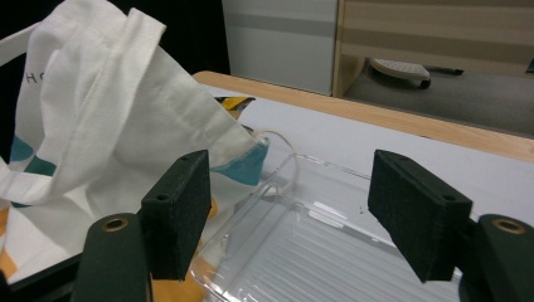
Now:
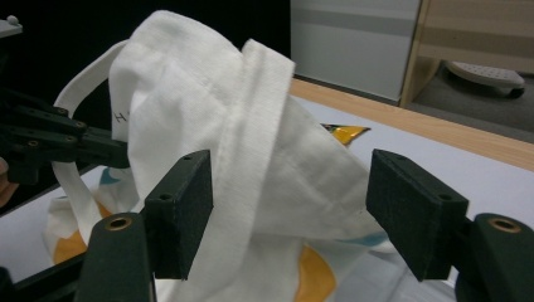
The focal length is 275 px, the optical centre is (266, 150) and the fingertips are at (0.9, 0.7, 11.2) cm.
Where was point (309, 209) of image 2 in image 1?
[178, 134]
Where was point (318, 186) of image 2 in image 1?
[184, 116]
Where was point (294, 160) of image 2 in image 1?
[165, 94]
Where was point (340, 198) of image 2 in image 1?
[203, 126]
